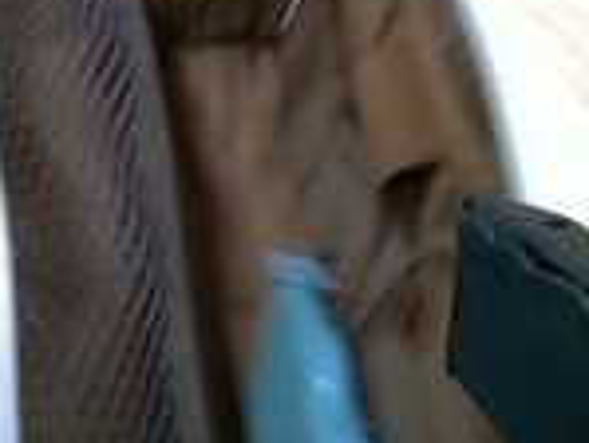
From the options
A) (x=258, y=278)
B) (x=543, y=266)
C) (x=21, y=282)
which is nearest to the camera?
(x=543, y=266)

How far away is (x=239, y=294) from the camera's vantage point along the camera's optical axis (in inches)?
8.78

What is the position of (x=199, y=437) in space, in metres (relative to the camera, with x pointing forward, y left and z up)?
(0.166, 0.019, -0.041)

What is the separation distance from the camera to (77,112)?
174 millimetres

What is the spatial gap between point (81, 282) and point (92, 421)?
2.6cm

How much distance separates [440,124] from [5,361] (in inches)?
3.12

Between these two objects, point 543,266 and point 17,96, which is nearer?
point 543,266

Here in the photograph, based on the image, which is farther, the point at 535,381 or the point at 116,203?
the point at 116,203

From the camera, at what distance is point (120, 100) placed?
18.3 centimetres

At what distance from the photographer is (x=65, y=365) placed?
0.15 metres

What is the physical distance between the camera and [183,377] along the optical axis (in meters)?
0.17

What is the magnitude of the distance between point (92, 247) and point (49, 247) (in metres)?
0.01

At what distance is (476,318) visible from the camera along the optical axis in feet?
0.32

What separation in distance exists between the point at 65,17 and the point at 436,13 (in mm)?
82

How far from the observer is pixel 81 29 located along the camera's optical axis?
0.18 m

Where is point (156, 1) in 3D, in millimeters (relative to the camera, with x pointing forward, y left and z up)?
(228, 37, 59)

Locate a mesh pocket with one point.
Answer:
(84, 270)

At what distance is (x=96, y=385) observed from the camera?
15.4 centimetres
